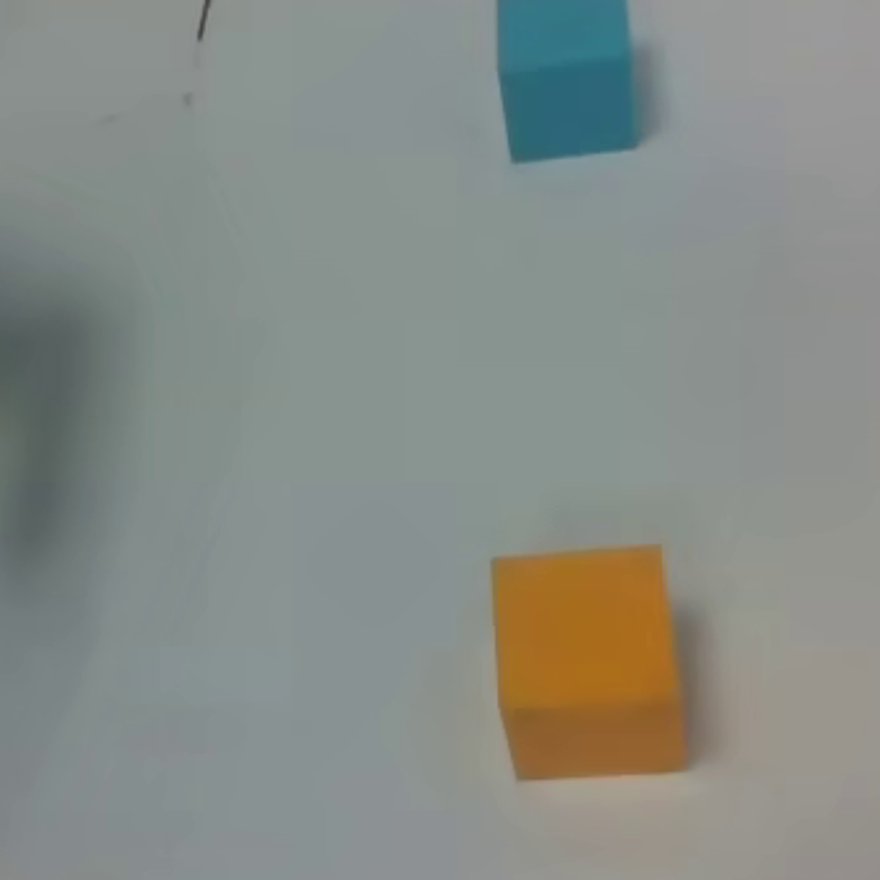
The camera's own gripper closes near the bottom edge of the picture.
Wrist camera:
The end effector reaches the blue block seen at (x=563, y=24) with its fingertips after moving 8.2 centimeters to the right, 1.3 centimeters up and 39.0 centimeters forward.
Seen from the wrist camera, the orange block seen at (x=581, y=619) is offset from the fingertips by 6.4 centimeters to the right.
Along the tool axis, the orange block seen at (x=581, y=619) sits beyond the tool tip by 21.7 centimeters.
